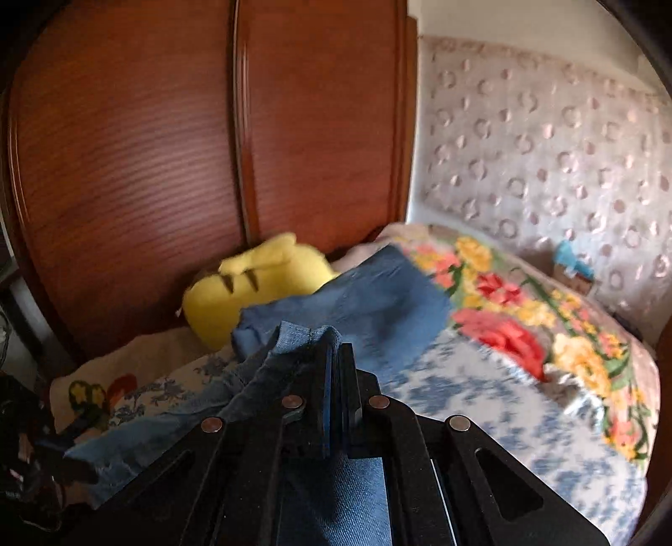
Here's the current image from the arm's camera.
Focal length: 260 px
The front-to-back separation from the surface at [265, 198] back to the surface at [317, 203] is 12.4 centimetres.
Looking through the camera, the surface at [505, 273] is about 83.8 centimetres away.
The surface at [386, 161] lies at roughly 89.0 centimetres from the camera.
